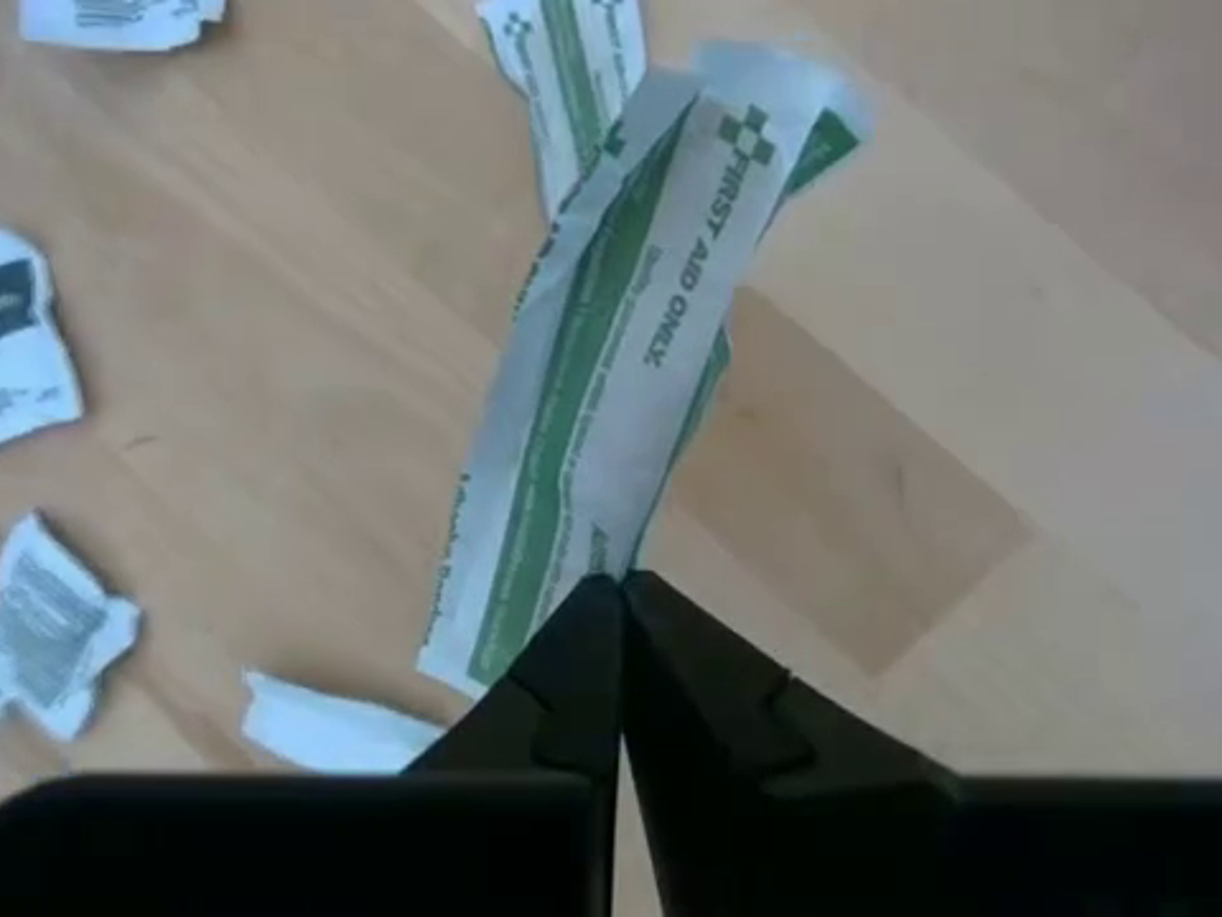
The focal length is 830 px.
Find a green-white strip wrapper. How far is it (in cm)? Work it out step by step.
Position in the image: (637, 383)
Edge pixels: (510, 339), (700, 412)
Apparent size = sqrt((700 - 510)^2 + (412 - 339)^2) = 204 px
Real size ≈ 2.7 cm
Depth = focal length * real size / apparent size = 830 * 2.7 / 204 = 11.0 cm
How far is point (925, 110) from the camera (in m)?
0.162
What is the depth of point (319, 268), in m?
0.199
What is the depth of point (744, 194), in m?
0.103
